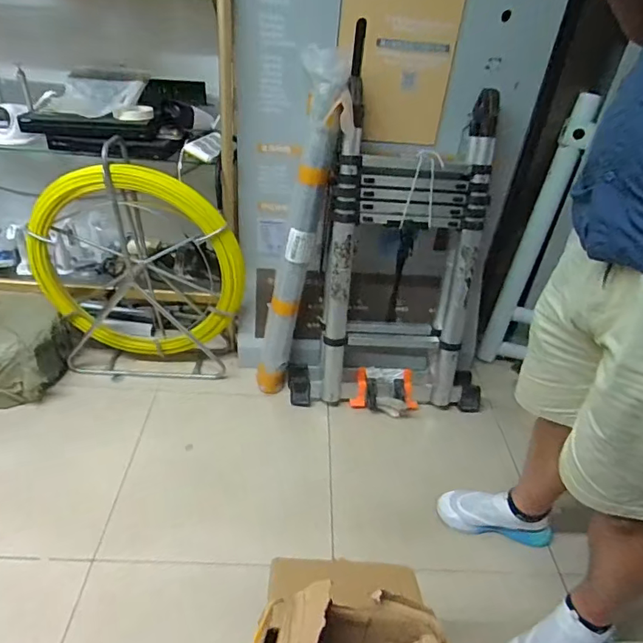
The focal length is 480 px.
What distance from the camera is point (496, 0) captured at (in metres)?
1.404

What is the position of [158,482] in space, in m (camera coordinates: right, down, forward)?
(-0.488, 0.481, 1.429)

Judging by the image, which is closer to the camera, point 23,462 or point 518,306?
point 23,462

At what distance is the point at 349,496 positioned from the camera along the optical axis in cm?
145.1

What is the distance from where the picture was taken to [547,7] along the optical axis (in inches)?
54.91

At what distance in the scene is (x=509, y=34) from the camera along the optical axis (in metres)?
1.458

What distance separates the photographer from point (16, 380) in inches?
61.45

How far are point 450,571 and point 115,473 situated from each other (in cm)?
101.0

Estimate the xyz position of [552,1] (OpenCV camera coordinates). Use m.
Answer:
(0.669, -0.926, 1.382)

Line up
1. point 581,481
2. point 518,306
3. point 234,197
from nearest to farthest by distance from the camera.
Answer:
point 581,481
point 234,197
point 518,306

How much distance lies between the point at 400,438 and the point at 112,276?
4.148 feet

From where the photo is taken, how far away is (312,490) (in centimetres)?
143.7

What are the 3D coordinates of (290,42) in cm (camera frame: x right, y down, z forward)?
(-8.9, -80.4, 137.8)

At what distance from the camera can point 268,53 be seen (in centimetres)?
138.6

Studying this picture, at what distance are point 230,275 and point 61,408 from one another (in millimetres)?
716

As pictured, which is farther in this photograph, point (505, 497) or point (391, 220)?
point (391, 220)

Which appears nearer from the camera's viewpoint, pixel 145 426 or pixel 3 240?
pixel 145 426

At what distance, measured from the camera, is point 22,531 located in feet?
4.157

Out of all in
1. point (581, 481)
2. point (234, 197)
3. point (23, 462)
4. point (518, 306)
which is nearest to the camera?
point (581, 481)

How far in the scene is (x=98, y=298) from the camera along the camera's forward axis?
79.89 inches

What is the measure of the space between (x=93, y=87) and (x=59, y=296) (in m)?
0.717

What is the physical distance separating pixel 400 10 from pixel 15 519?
1.765 metres

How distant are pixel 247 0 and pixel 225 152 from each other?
1.352 feet
